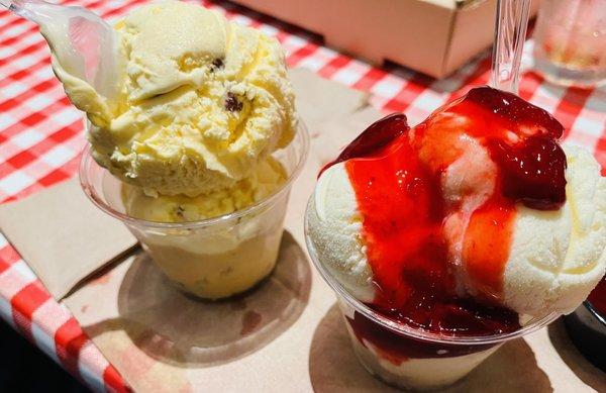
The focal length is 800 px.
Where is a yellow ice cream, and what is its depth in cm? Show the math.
Location: (207, 201)
Endpoints: (128, 213), (284, 181)
Size in the image = sqrt((284 - 128)^2 + (213 - 181)^2) = 159 px
Actual size: about 6.8 cm
Distance from the camera = focal length * actual size / size in the image = 800 * 6.8 / 159 = 34.2 cm
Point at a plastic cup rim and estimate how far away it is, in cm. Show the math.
Location: (411, 329)
Endpoints: (312, 261), (528, 333)
Size in the image = sqrt((528 - 312)^2 + (333 - 261)^2) = 228 px
Actual size: about 8.0 cm
Distance from the camera = focal length * actual size / size in the image = 800 * 8.0 / 228 = 28.1 cm
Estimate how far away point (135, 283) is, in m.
0.365
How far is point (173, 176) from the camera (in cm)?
31.7
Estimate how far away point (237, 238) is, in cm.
34.4
